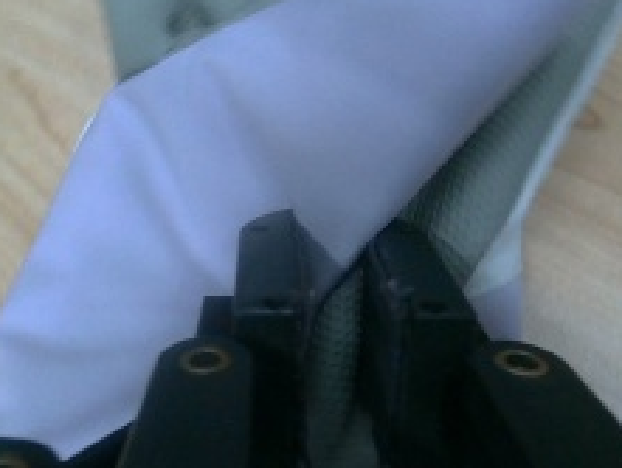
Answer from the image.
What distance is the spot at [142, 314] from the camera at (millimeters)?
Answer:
Close to 108 mm.
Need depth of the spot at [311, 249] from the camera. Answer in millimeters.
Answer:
Approximately 100 mm.
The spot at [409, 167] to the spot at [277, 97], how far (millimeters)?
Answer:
Roughly 25 mm.
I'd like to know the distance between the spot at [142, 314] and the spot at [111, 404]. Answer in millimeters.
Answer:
About 16 mm, straight-line.
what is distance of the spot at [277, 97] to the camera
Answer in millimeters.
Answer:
104 mm or so.
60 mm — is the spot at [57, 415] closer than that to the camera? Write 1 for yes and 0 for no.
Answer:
0
